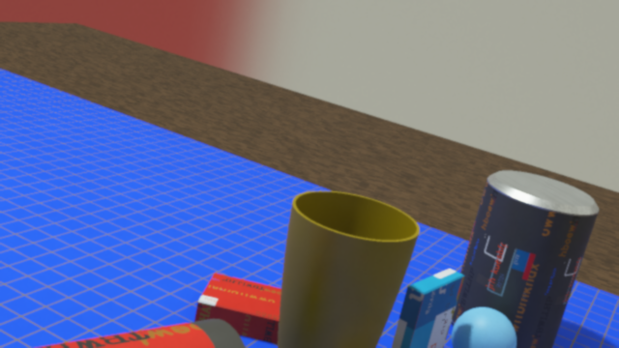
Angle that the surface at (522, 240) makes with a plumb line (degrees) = 0
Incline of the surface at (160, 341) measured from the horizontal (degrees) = 3
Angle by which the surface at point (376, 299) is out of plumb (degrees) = 6
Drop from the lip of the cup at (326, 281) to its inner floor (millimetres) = 102
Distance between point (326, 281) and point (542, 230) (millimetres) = 175
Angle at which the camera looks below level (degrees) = 16
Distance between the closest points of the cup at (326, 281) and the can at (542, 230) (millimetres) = 105
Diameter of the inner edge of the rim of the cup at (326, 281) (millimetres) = 64
